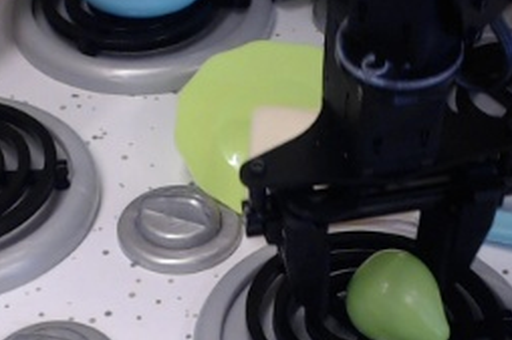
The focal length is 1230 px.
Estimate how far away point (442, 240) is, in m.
0.462
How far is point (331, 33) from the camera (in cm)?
41.0
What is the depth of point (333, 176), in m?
0.408
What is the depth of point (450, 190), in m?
0.434
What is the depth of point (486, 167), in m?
0.429
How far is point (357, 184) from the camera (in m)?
0.431
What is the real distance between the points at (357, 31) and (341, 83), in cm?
3.3
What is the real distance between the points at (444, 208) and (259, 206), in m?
0.076
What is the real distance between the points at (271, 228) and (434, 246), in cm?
7.8
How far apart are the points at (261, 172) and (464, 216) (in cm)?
7.7
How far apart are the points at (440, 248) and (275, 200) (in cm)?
7.8
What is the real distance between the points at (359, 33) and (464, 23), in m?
0.034
